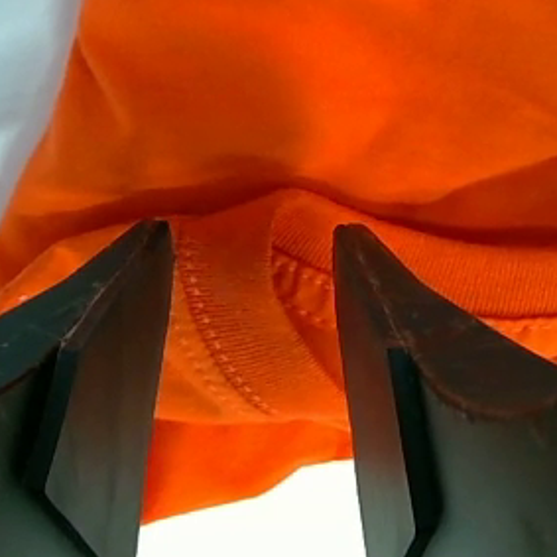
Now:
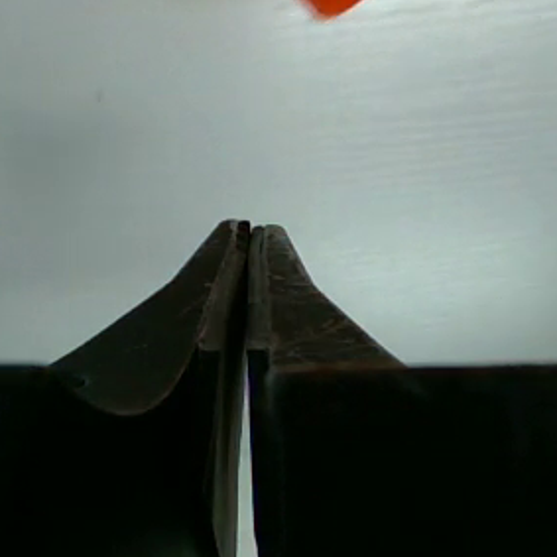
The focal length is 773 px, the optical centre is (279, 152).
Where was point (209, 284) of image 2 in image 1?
on the gripper
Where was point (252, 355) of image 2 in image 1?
on the gripper
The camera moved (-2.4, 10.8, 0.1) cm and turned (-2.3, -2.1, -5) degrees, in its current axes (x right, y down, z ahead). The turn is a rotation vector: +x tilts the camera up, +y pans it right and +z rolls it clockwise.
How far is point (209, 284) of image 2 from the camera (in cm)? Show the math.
Match in image 1: it moves with the camera, so can't triangulate
Depth by eye ≈ 10.7 cm
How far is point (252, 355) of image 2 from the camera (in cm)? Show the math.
Match in image 1: it moves with the camera, so can't triangulate
Depth by eye ≈ 8.4 cm
